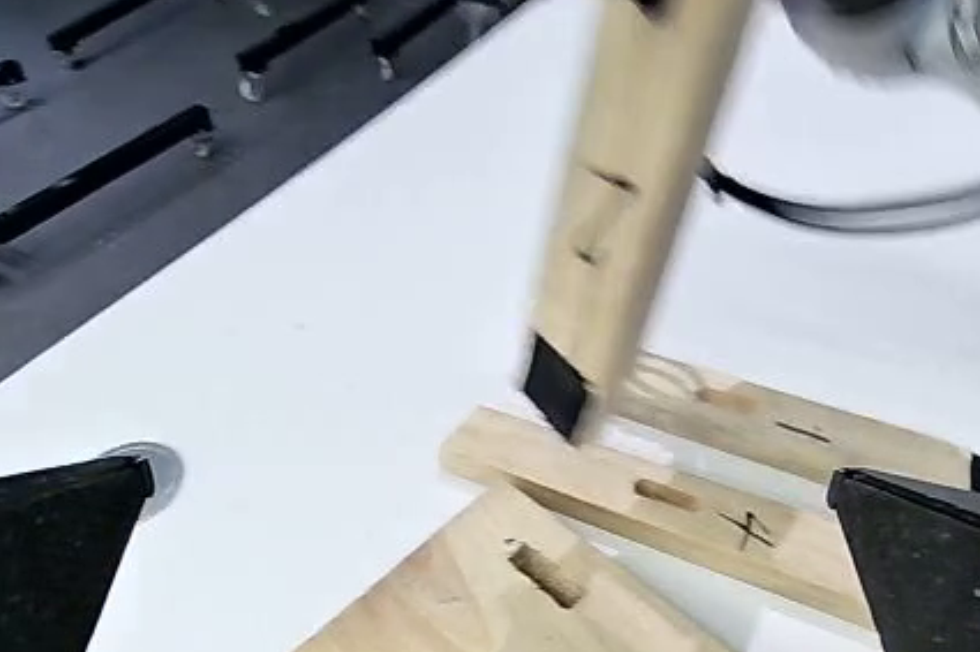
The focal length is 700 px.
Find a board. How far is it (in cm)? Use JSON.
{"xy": [775, 547], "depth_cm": 29.7}
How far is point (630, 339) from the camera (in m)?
0.196
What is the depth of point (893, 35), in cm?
22.8
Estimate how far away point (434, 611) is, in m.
0.285
